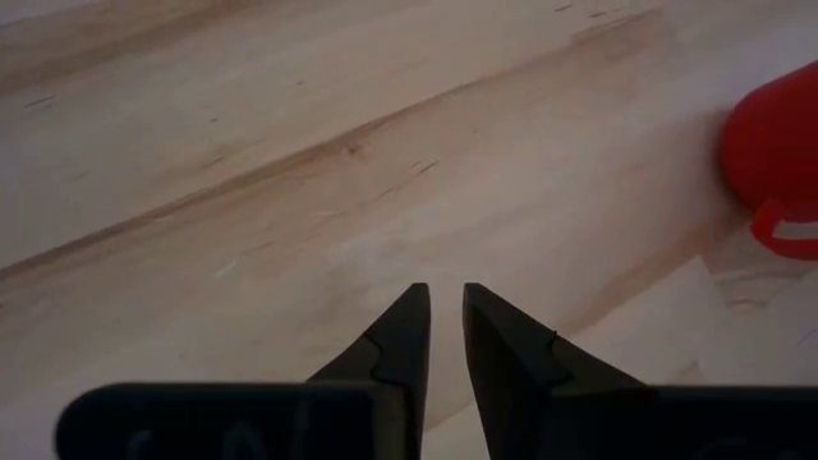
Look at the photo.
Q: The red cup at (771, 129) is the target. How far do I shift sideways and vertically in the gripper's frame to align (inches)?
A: 6.9 inches to the right / 1.3 inches up
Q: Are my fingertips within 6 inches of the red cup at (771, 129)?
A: No
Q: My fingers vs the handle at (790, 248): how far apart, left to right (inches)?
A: 6.7 inches to the right
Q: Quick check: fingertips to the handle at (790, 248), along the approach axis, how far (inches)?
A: About 3.3 inches
